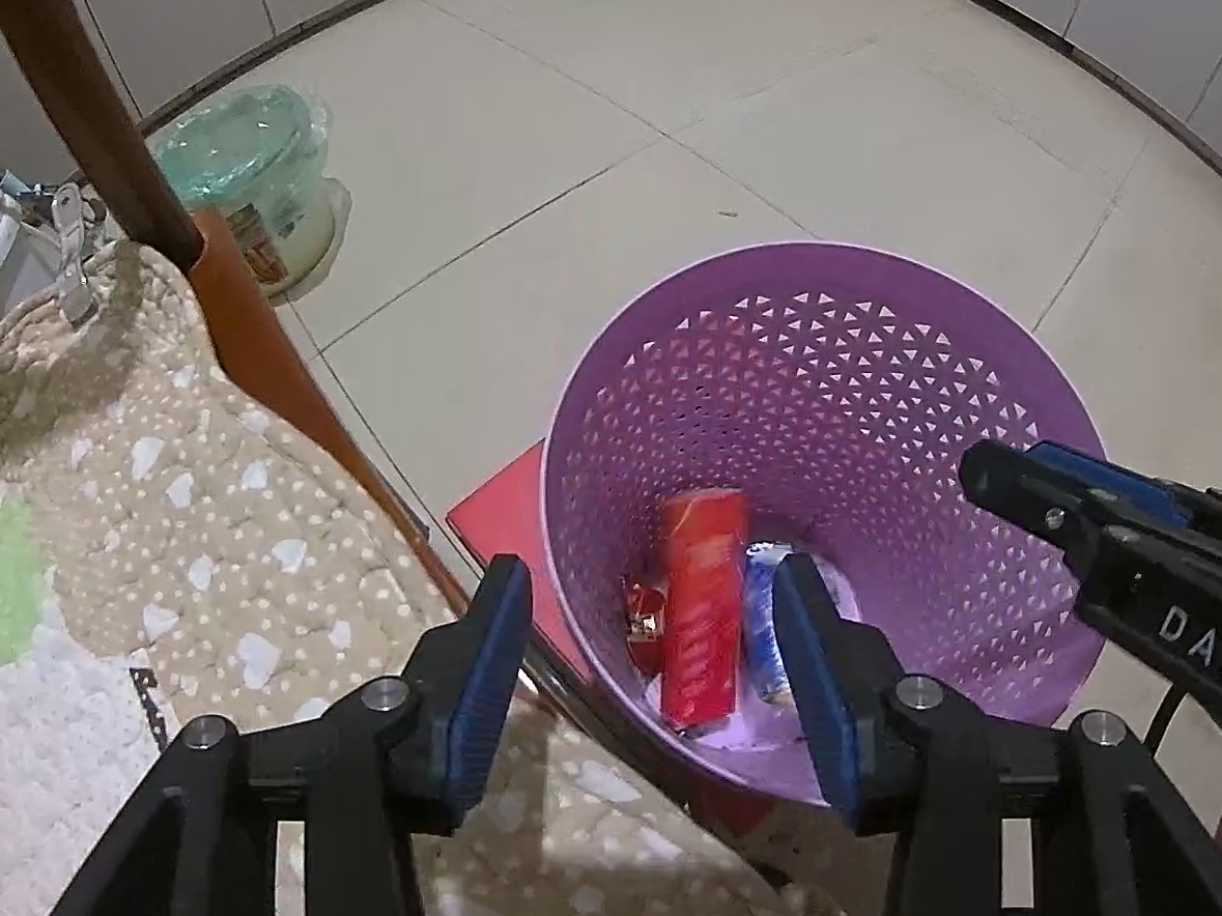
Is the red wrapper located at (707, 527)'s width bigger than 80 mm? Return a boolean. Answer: False
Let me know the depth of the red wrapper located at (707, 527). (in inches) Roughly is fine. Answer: 15
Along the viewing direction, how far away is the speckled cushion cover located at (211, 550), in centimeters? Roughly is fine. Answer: 17
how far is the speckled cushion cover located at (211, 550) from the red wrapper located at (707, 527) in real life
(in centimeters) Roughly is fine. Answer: 27
